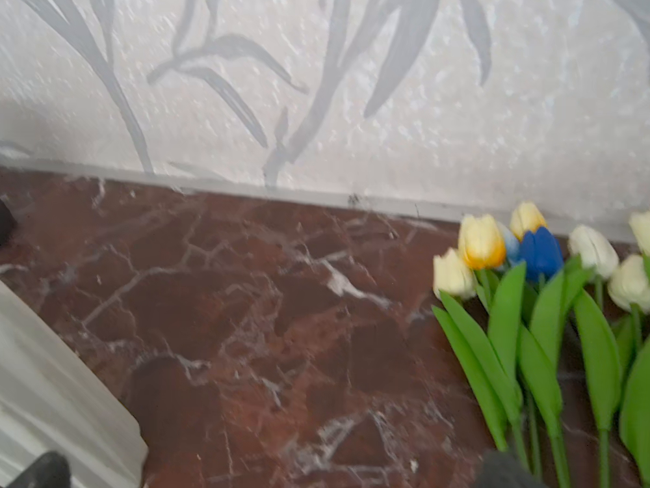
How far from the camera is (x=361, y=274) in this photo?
458 millimetres

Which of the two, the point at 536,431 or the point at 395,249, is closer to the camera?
the point at 536,431

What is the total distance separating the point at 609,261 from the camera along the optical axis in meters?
0.401

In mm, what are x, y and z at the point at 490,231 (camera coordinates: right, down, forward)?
(137, -10, 394)

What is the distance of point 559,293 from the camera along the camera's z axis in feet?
1.223

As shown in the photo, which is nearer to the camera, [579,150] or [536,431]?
[536,431]

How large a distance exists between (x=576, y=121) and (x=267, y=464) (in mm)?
391

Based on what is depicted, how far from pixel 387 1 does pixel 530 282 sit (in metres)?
0.263

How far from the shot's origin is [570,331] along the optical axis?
0.401 m

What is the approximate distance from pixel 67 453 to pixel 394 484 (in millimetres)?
225

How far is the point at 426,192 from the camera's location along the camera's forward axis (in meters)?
0.529

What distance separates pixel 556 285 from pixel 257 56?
35.2 cm

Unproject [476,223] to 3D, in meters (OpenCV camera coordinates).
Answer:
(0.127, -0.017, 0.399)

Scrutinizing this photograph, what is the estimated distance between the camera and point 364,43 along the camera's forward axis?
428 millimetres

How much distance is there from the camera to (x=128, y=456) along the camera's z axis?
1.070ft

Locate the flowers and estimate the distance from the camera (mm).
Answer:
(607, 342), 361 mm

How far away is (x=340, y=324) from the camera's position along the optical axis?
42.3 cm

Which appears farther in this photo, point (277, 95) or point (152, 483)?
point (277, 95)
